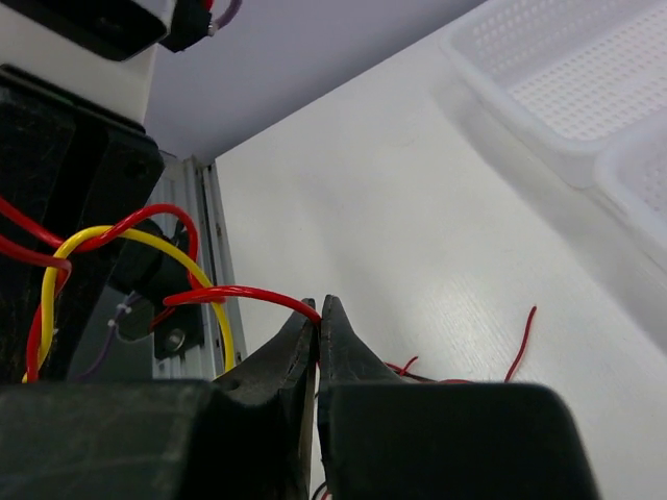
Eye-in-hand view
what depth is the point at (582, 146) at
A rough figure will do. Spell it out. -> Thirty-two centimetres
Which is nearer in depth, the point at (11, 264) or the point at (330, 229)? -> The point at (11, 264)
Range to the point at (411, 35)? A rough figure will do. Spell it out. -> Sixty-nine centimetres
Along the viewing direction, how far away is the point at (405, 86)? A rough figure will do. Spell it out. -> Sixty-one centimetres
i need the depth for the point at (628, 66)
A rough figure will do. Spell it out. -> Forty-seven centimetres
